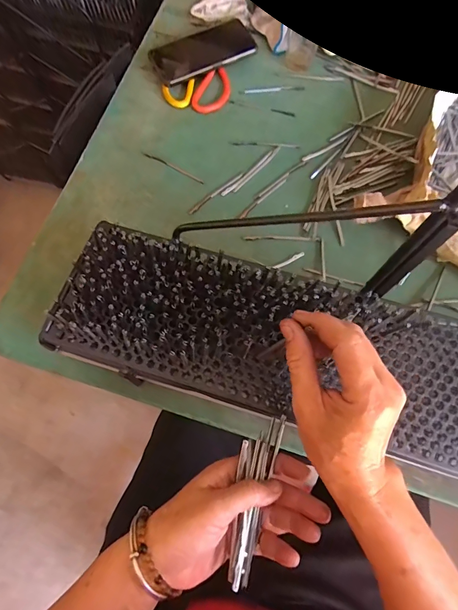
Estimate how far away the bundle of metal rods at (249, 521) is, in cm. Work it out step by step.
Edge pixels: (273, 418), (232, 590)
Actual size across the view ≈ 14.6 cm
Size in pixels = √((273 − 232)² + (590 − 418)²) = 177 px
Focal length ≈ 360 px
Distance = focal length × actual size ÷ size in pixels = 360 × 14.6 ÷ 177 = 29.7 cm
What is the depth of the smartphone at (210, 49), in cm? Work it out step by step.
Edge pixels: (156, 71), (251, 33)
Actual size across the view ≈ 16.2 cm
Size in pixels = √((251 − 156)² + (71 − 33)²) = 102 px
Distance = focal length × actual size ÷ size in pixels = 360 × 16.2 ÷ 102 = 57.2 cm
